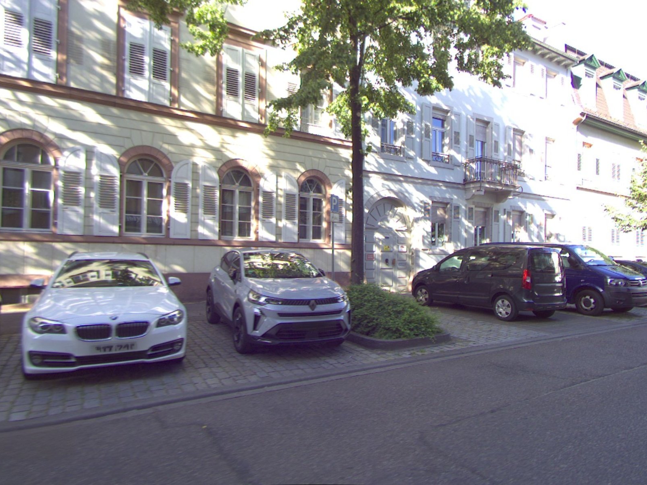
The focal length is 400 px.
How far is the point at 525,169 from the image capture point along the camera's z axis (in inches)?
777

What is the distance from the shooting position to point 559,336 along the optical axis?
302 inches

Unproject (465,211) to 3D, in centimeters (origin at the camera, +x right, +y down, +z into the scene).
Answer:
(621, -131, 1748)

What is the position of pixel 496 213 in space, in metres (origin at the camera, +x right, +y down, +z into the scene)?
(8.02, -1.30, 18.56)

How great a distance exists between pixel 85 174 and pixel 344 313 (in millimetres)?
7904

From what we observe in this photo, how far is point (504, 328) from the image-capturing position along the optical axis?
821 centimetres

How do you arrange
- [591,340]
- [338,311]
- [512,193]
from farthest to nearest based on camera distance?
1. [512,193]
2. [591,340]
3. [338,311]

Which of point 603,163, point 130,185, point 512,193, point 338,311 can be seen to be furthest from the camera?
point 603,163

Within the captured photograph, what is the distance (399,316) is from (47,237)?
8598mm

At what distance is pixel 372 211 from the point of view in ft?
49.8

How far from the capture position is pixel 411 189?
1587 cm

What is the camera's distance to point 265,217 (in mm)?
12594

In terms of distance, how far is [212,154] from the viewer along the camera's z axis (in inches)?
464

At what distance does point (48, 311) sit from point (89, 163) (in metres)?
6.91

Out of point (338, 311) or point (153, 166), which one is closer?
point (338, 311)

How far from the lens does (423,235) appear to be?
16156 millimetres

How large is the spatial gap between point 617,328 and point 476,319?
2.78 metres

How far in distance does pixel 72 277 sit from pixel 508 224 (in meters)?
18.0

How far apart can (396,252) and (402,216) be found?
4.69 ft

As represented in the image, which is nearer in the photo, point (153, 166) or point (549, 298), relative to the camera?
point (549, 298)

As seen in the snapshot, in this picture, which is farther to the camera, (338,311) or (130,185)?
(130,185)

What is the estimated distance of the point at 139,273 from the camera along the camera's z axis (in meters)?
7.80

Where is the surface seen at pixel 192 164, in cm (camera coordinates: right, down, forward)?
(-378, -216, 1145)
